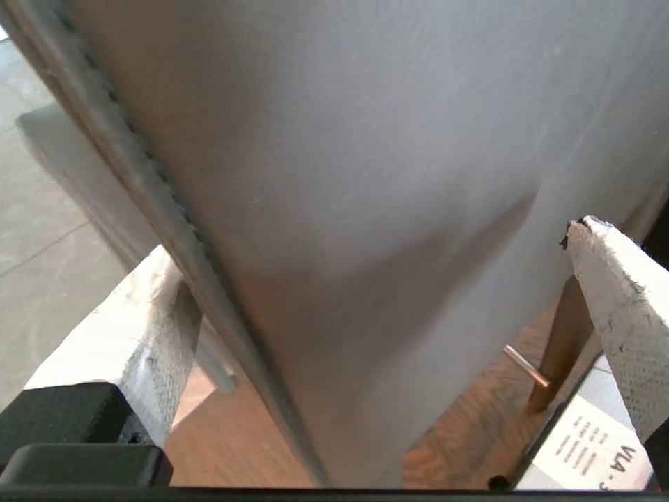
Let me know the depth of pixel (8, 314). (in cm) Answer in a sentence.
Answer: The camera is separated from pixel (8, 314) by 98.6 cm.
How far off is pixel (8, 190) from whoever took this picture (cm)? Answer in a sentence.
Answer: Relative to the camera, pixel (8, 190) sits at a depth of 128.4 cm.
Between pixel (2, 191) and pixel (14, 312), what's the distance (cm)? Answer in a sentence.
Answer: As the crow flies, pixel (2, 191) to pixel (14, 312) is 48.3 cm.
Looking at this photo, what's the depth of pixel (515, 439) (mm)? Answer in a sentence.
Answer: Pixel (515, 439) is at a depth of 723 mm.
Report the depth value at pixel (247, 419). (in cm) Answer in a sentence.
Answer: Relative to the camera, pixel (247, 419) sits at a depth of 78.3 cm.
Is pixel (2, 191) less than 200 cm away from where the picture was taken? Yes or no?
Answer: yes
